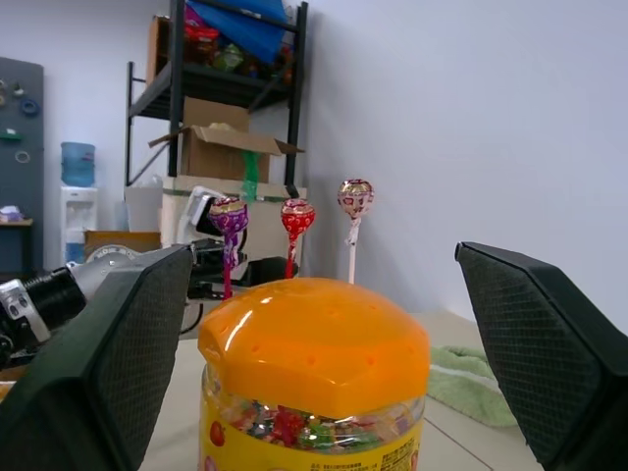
Q: Out of point column 297, row 311 and point column 177, row 340, which is closer in?
A: point column 177, row 340
Q: Point column 308, row 326 nearer to the lens than point column 472, row 398?
A: yes
Q: Identify whichever of point column 585, row 329 and point column 342, row 345 lies farther from the camera.
A: point column 342, row 345
Q: How far is point column 27, row 298 from me, looking through this camera? Roughly is fine.
A: 34 centimetres
Q: How far is it from point column 297, row 311 over to point column 585, row 329? Roughly is fine.
A: 17 centimetres
Q: From point column 342, row 345, how far is point column 472, row 398? Roughly is fine.
A: 40 centimetres
